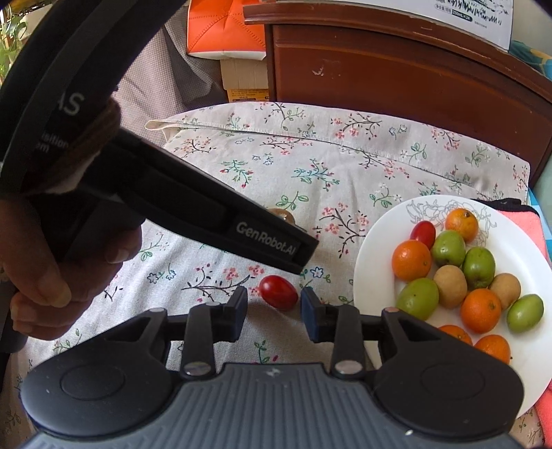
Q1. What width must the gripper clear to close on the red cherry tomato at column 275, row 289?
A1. 2.6 centimeters.

